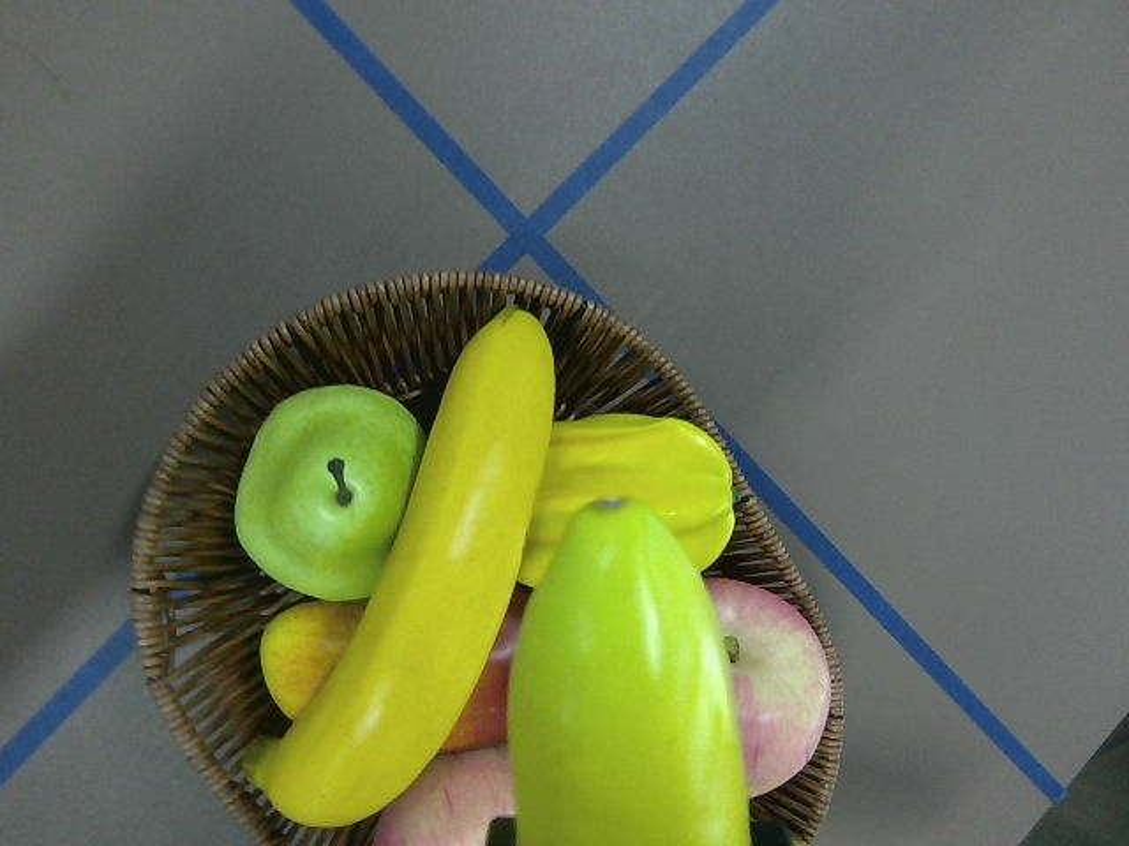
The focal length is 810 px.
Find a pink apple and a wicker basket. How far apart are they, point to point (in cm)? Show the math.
Pink apple: at (782, 677), depth ≈ 30.2 cm
Wicker basket: at (394, 335), depth ≈ 31.2 cm
Gap across the image ≈ 19.5 cm
Depth gap = 31.2 − 30.2 = 1.0 cm
Straight-line distance = √(gap across the image² + depth gap²) = √(19.5² + 1.0²) = 19.5 cm
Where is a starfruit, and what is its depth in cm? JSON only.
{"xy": [664, 462], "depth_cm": 29.0}
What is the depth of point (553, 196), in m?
0.348
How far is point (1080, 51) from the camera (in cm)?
39.8
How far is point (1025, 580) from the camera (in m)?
0.413
